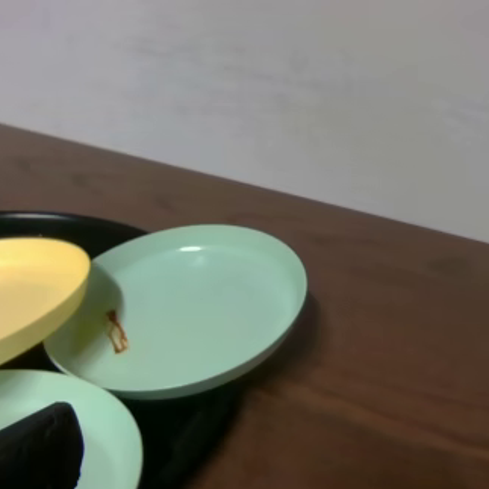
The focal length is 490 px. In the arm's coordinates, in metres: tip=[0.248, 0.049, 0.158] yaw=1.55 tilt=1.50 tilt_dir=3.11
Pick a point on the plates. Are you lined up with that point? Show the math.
Plates: at (193, 305)
Going straight down, the gripper lands: below the picture
Error right in the picture ≈ -0.082 m
Error up in the picture ≈ 0.252 m
Picture right, in the arm's axes = (cos(yaw), sin(yaw)) = (cos(1.55), sin(1.55)) = (0.021, 1.000)
Picture up, in the arm's axes = (-sin(yaw), cos(yaw)) = (-1.000, 0.021)
Move = error right × picture right + error up × picture up = -0.082 × (0.021, 1.000) + 0.252 × (-1.000, 0.021) = (-0.254, -0.077) m
Goal = tip + move = (0.248, 0.049) + (-0.254, -0.077) = (-0.006, -0.028) m
Distance to move = √((-0.254)² + (-0.077)²) = 0.265 m
Lined up (within 0.02 m)? 0.265 ≥ 0.02, so no
